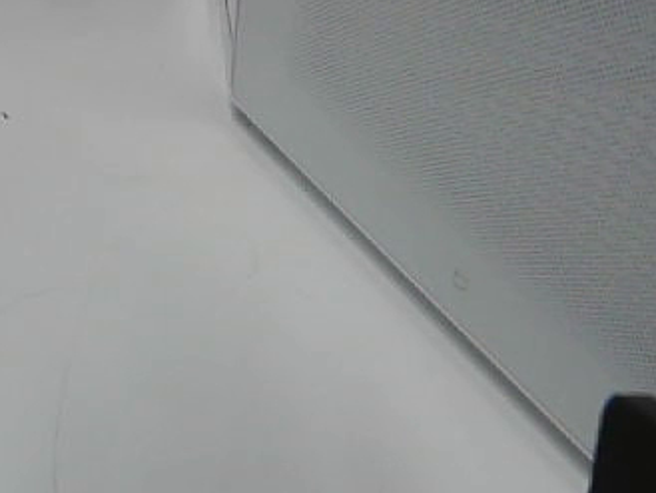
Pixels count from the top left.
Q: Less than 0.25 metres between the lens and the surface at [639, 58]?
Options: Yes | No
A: No
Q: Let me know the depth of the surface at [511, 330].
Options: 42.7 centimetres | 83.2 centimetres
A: 42.7 centimetres
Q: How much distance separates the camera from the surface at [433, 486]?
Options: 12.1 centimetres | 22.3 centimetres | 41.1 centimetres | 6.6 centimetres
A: 41.1 centimetres
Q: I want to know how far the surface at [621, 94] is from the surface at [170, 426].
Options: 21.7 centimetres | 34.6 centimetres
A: 21.7 centimetres
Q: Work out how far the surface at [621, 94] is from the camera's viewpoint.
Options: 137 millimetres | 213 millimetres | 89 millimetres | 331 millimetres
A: 331 millimetres
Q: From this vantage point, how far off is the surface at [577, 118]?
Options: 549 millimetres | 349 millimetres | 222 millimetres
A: 349 millimetres
